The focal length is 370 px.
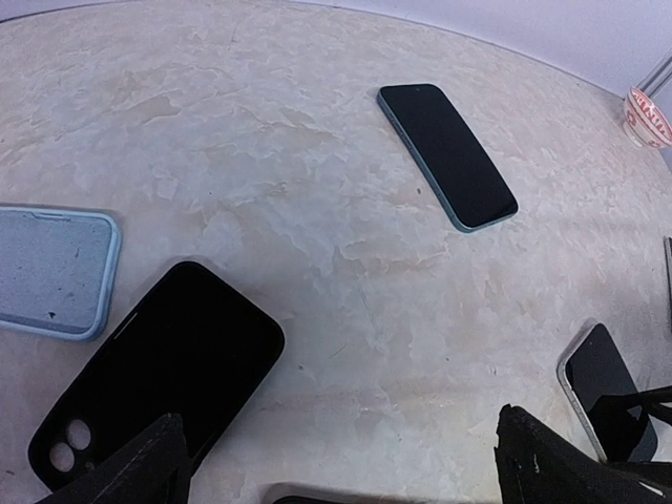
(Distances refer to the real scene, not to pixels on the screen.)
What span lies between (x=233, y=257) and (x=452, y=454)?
0.174 m

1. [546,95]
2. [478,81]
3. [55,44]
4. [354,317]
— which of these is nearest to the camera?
[354,317]

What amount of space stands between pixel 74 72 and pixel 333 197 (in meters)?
0.262

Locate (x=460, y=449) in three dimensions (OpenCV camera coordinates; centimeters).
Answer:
(7.3, 11.7, 19.1)

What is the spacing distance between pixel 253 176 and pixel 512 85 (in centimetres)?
34.8

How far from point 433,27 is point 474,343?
43.2 centimetres

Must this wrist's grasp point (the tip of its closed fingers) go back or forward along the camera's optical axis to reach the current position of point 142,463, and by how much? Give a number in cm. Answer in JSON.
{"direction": "back", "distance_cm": 2.5}

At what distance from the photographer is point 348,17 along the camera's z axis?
1.193 ft

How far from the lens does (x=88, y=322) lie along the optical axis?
0.170 m

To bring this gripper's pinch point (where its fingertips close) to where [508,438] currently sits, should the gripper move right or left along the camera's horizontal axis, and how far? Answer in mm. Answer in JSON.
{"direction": "right", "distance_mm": 46}

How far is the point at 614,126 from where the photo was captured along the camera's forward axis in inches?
17.63

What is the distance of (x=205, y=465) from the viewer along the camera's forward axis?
0.158 m

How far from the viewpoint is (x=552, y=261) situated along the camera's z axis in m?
0.275

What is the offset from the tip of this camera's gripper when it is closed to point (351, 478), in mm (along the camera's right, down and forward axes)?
(6, 69, 78)

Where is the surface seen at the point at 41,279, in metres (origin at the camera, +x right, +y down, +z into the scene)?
(-0.176, 0.016, 0.171)

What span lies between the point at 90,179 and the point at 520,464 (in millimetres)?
272

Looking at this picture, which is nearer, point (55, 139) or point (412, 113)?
point (55, 139)

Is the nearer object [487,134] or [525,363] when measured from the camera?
[525,363]

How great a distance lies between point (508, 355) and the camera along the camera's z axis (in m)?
0.226

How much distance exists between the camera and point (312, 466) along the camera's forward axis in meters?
0.171

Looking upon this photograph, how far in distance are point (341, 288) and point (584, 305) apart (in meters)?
0.213

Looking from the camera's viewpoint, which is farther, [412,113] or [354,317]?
[412,113]

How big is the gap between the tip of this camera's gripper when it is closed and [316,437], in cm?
9.7

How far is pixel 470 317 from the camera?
0.762 ft

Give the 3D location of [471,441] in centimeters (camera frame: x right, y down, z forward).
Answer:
(8.2, 11.5, 19.5)

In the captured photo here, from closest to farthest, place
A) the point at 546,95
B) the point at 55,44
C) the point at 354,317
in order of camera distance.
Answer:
the point at 354,317 → the point at 55,44 → the point at 546,95

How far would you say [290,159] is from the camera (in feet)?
0.828
